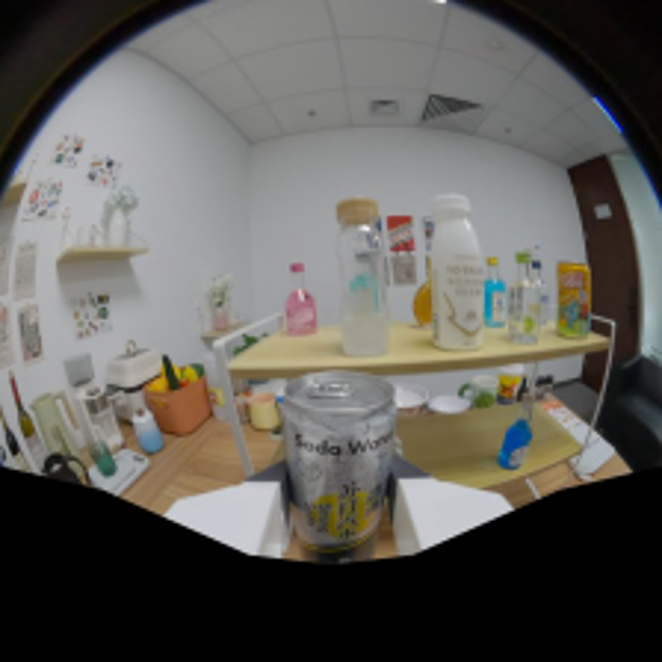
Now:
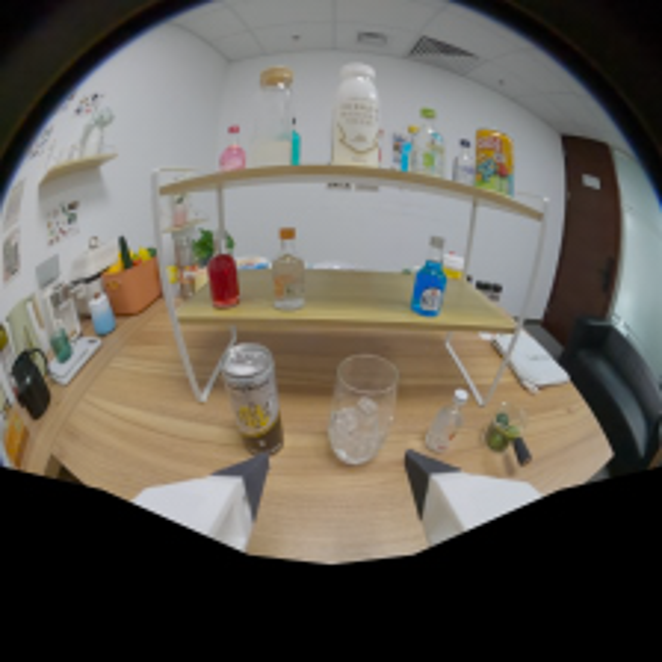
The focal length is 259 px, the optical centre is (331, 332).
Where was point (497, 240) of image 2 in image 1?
hidden
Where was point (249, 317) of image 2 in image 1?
hidden
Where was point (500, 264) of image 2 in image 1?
hidden
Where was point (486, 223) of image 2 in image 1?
hidden
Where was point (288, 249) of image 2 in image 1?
hidden
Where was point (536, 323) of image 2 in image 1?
[576, 381]
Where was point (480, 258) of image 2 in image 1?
hidden
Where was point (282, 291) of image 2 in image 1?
hidden
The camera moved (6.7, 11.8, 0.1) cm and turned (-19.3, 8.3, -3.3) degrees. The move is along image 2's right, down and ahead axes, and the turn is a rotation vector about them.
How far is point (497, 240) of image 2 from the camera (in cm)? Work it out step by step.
Match in image 1: hidden, so can't triangulate
Depth by eye ~ 194.0 cm
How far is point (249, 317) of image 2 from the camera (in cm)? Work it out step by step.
Match in image 1: hidden, so can't triangulate
Depth by eye ~ 29.6 cm
